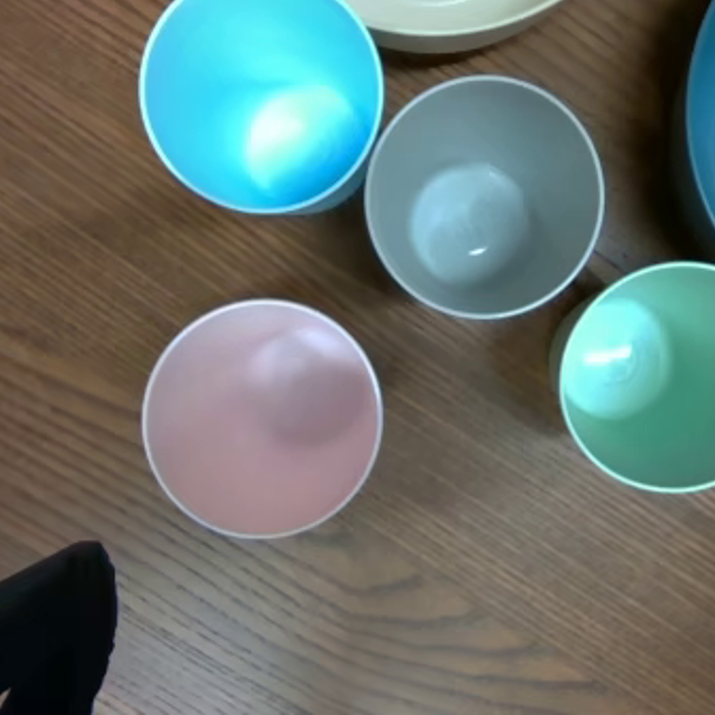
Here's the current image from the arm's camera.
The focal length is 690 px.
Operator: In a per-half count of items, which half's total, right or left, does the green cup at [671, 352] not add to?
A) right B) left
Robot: B
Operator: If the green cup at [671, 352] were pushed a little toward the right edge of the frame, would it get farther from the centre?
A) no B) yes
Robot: B
